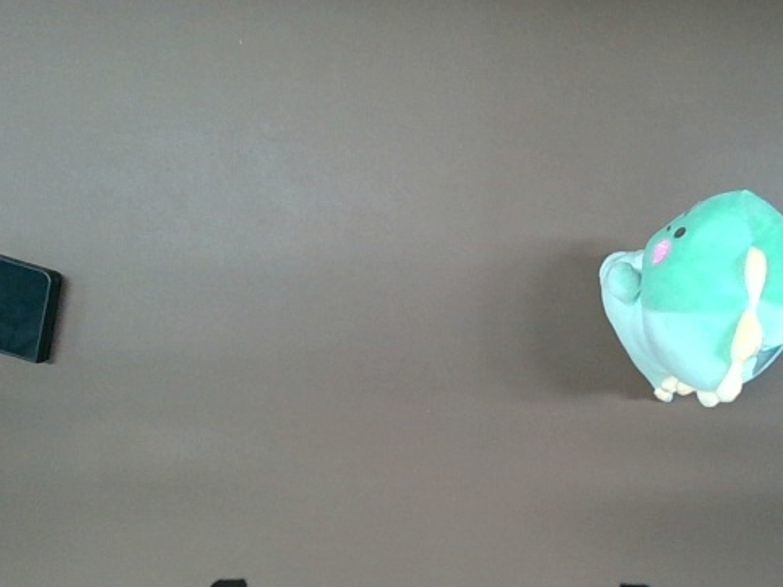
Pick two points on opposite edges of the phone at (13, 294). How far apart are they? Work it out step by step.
Real size: about 8.5 cm
Edge pixels: (3, 352), (19, 261)
Size in pixels = sqrt((19 - 3)^2 + (352 - 261)^2) = 92 px
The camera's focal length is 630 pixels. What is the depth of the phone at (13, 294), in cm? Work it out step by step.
Depth = focal length * real size / size in pixels = 630 * 8.5 / 92 = 58.2 cm
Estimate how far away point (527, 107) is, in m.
0.534
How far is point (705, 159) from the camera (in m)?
0.535
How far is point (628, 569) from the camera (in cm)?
58.6
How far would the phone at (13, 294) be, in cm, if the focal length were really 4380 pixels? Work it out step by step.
Depth = focal length * real size / size in pixels = 4380 * 8.5 / 92 = 404.7 cm
